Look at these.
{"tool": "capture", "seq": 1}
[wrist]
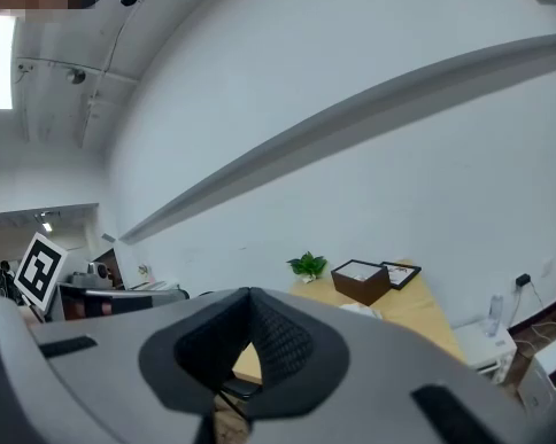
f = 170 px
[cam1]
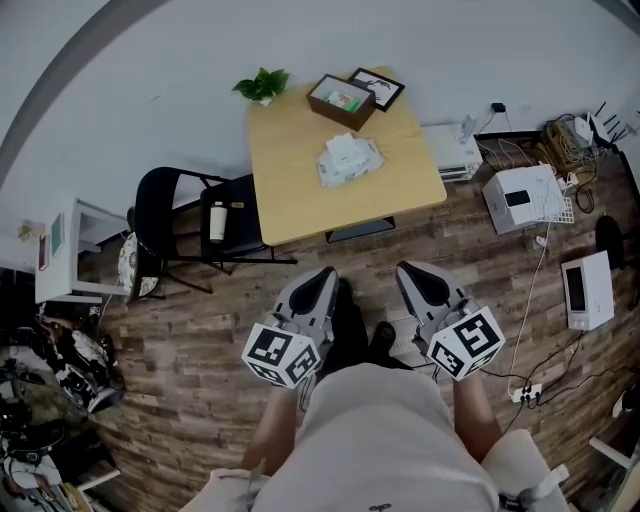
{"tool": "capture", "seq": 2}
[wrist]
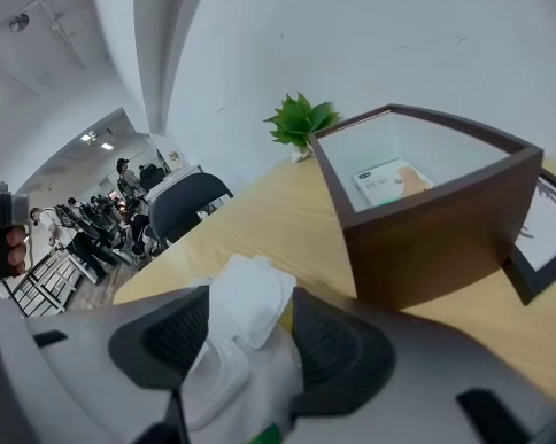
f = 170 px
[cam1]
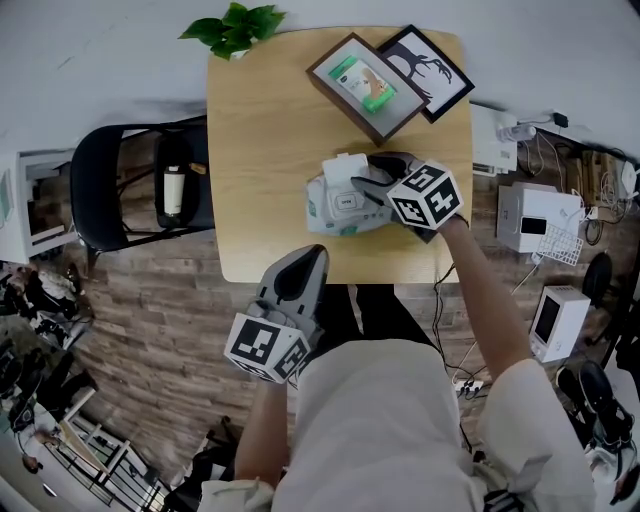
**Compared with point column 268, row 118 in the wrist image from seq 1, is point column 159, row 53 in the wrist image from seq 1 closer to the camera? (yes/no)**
no

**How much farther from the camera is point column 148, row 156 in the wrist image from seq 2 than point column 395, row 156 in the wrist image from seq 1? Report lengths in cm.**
267.3 cm

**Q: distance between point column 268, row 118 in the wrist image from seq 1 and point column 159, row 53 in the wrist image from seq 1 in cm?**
168.2 cm

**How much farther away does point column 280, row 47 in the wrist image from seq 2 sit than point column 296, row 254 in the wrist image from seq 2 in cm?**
7.6 cm

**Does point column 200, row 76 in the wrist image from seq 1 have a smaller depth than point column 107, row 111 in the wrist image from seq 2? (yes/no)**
yes

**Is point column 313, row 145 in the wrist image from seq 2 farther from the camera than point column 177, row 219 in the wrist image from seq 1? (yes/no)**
no

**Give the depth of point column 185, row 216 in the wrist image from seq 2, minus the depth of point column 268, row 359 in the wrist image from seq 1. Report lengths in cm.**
73.5 cm

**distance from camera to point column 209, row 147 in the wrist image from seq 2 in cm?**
103.7 cm

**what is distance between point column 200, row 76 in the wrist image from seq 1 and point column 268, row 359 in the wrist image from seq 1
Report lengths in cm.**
142.3 cm

